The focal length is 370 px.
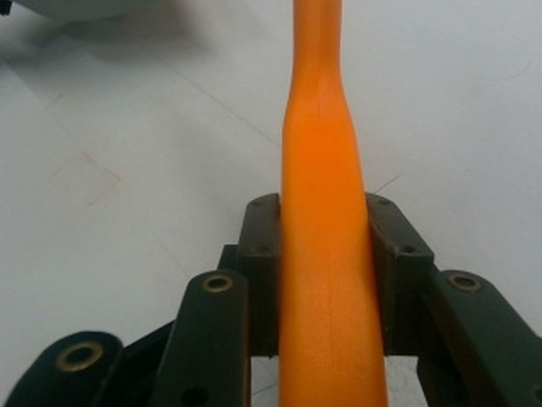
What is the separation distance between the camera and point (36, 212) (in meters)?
0.225

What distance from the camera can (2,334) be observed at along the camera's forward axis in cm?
18.4

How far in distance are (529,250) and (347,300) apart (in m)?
0.145

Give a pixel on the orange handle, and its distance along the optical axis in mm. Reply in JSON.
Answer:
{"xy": [324, 253], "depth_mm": 85}

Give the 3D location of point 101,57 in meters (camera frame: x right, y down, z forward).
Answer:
(-0.141, -0.122, 0.315)

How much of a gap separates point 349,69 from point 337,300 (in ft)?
0.754

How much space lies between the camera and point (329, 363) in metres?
0.072

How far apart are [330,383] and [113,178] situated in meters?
0.203

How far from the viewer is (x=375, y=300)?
0.080 m

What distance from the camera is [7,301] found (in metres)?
0.193

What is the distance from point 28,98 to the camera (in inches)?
11.54

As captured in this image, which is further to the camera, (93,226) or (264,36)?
(264,36)

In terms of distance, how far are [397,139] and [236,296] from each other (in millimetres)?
187

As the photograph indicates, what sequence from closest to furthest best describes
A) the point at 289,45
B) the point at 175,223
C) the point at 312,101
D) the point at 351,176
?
the point at 351,176 → the point at 312,101 → the point at 175,223 → the point at 289,45

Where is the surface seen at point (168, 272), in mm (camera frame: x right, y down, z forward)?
(-52, 35, 192)

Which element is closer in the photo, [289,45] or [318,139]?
[318,139]

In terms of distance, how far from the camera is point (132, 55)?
31.1 centimetres

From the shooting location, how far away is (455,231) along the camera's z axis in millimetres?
186

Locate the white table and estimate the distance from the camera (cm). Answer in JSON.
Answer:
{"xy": [522, 127], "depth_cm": 22.0}
